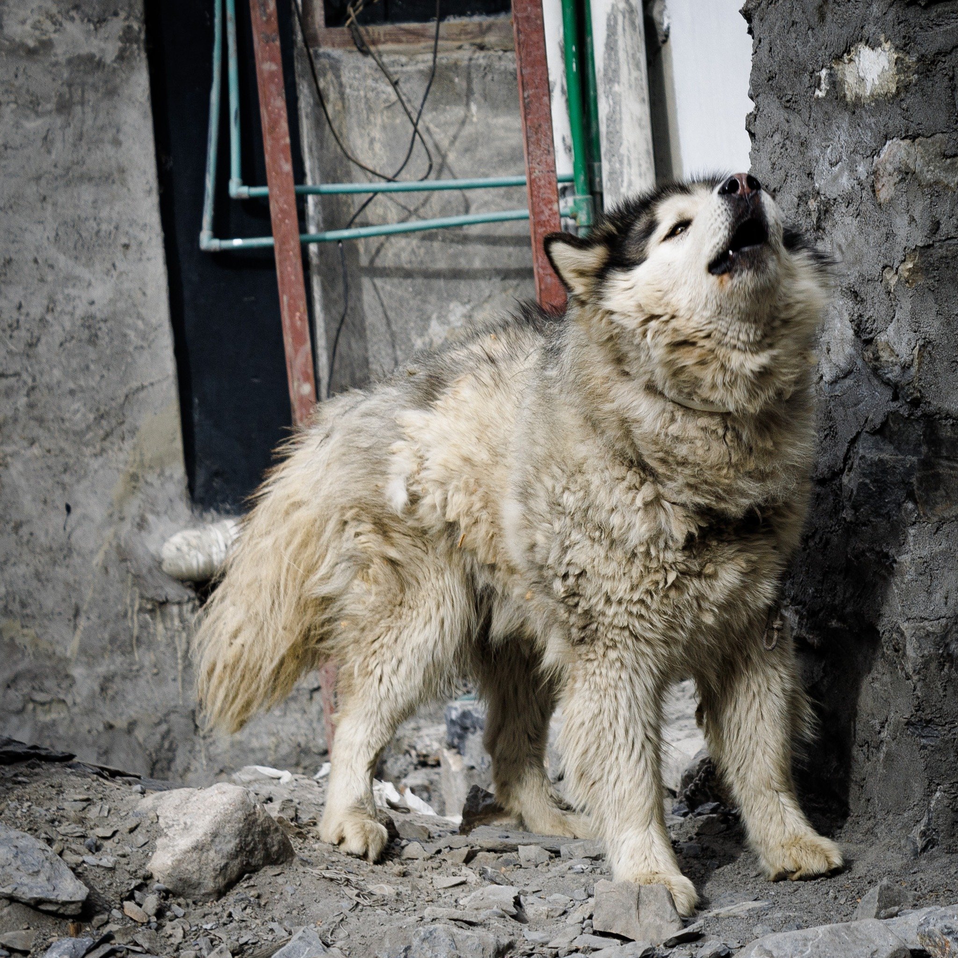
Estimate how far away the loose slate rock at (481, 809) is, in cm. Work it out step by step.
Endpoints: (472, 785), (472, 829)
Real size ≈ 18.2 cm
Size in pixels = 829 - 785 = 44 px
Focal length ≈ 980 px
Depth = focal length × real size / size in pixels = 980 × 18.2 / 44 = 405.4 cm
